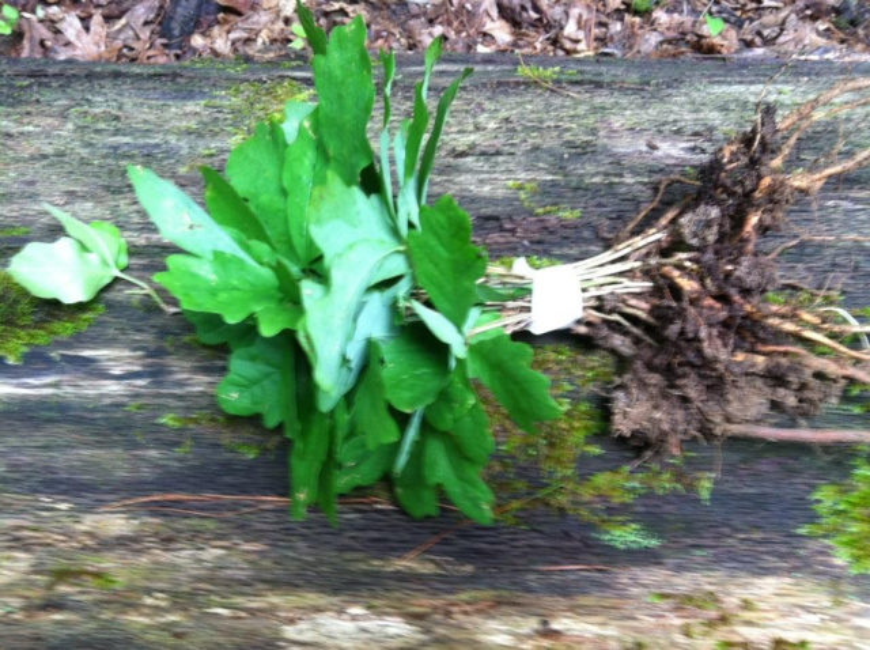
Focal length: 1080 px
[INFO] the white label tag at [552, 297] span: 3.4 centimetres.
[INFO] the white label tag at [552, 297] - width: 2.1 centimetres.
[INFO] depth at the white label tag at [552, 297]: 44.1 centimetres.
